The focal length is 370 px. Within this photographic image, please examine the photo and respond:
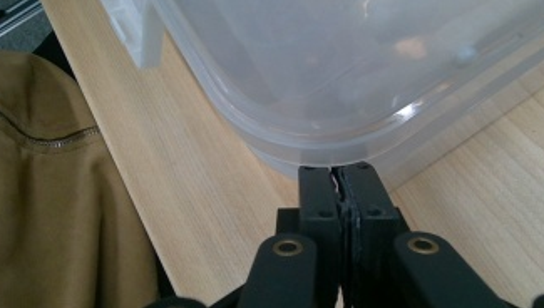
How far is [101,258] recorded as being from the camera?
26.5cm

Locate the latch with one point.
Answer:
[134,24]

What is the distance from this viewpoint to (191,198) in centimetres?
22.9

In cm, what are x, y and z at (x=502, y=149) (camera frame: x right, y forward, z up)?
(12.7, 19.0, 0.2)

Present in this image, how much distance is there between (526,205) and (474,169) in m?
0.031

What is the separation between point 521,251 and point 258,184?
14.6 cm

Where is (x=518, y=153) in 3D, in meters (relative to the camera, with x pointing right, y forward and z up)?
(0.135, 0.187, 0.001)

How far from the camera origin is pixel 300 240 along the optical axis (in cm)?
7.2

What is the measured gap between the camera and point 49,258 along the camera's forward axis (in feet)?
0.812

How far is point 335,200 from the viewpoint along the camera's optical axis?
0.288ft

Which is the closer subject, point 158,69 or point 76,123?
point 158,69

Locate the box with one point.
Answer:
(385, 42)

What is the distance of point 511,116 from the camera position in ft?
0.635

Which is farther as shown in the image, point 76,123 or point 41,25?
point 41,25

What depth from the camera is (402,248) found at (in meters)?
0.067

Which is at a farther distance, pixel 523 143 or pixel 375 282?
pixel 523 143

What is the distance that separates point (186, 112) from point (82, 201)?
10.5cm

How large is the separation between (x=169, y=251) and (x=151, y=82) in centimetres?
11.9

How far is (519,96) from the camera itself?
188 mm
